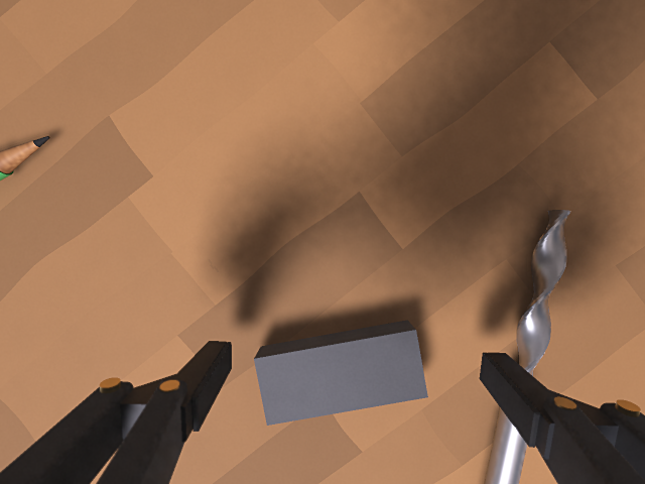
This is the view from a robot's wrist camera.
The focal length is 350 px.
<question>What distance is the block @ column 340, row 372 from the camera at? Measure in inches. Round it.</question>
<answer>From where the picture was taken, the block @ column 340, row 372 is about 5 inches away.</answer>
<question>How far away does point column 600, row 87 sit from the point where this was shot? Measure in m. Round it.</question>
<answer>The estimated depth of point column 600, row 87 from the camera is 0.13 metres.</answer>
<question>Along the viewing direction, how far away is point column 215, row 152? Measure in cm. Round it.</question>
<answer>Along the camera's viewing axis, point column 215, row 152 is 13 centimetres out.</answer>
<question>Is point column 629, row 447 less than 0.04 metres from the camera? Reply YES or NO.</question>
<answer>NO</answer>
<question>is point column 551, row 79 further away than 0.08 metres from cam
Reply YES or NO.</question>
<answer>YES</answer>
